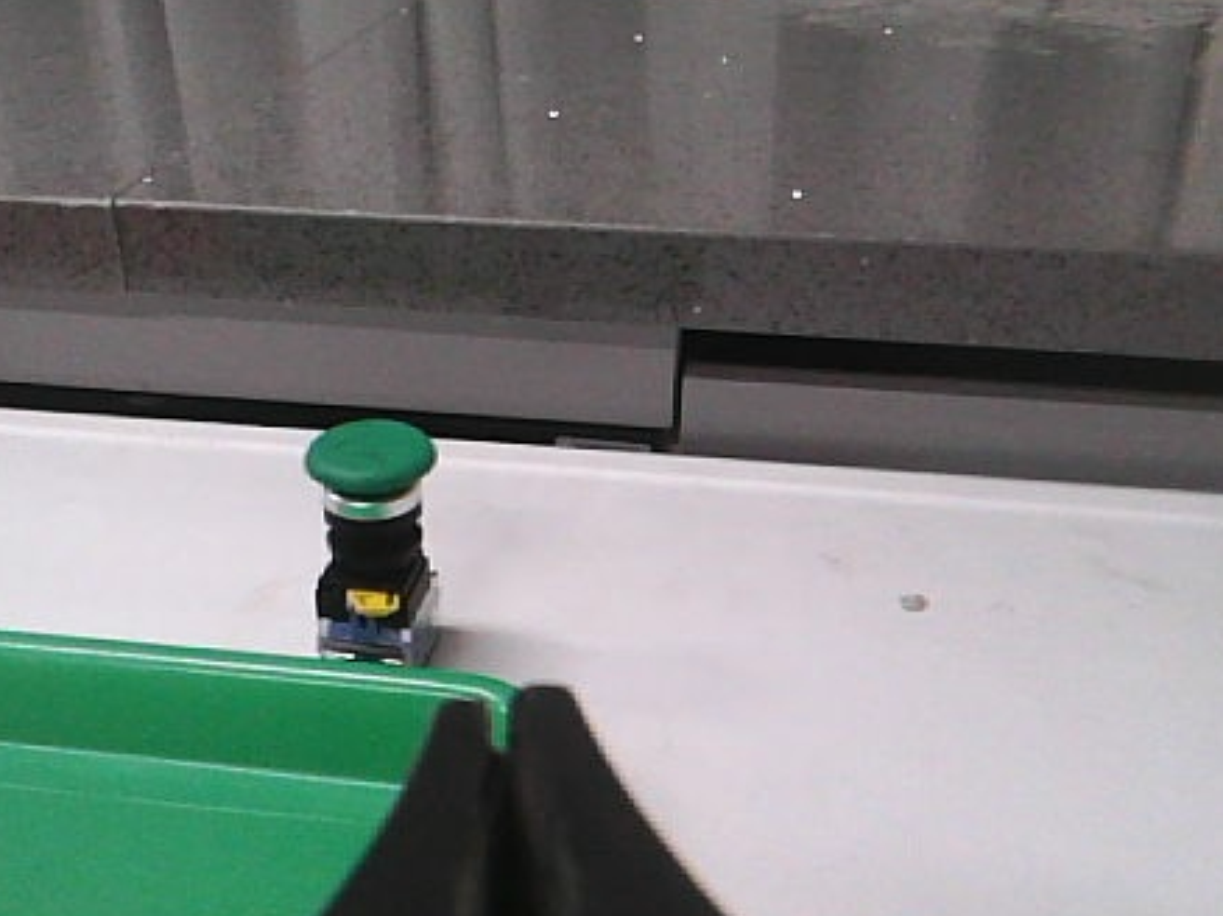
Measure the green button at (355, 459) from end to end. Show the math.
Actual span ~ 3.6 cm
Opposite edges: (308, 459), (434, 459)
Apparent span = 434 - 308 = 126 px
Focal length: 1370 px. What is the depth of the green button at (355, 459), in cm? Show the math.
Depth = focal length * actual span / apparent span = 1370 * 3.6 / 126 = 39.1 cm
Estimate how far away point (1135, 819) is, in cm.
37.1
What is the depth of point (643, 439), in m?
0.57
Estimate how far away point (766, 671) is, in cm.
43.0
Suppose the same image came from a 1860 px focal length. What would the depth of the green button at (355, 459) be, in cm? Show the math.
Depth = focal length * actual span / apparent span = 1860 * 3.6 / 126 = 53.1 cm
